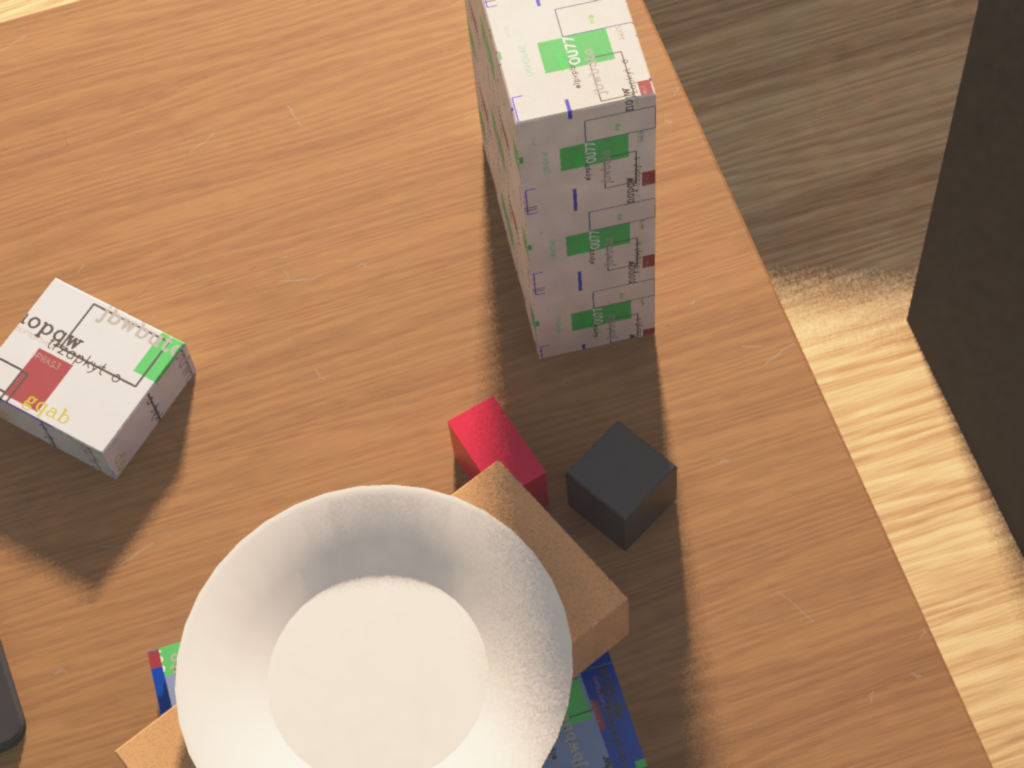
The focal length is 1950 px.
> Which lies at a shorter distance from the camera: the spot at pixel (456, 30) or the block at (495, 441)?
the block at (495, 441)
> how far is the spot at pixel (398, 282) from the block at (495, 441) in real life
roughly 13.5 cm
> Of the spot at pixel (222, 756) and the box at (89, 377), which one is farther from the camera?
the box at (89, 377)
> what is distance of the spot at pixel (997, 464) to the camera
roughly 174.9 cm
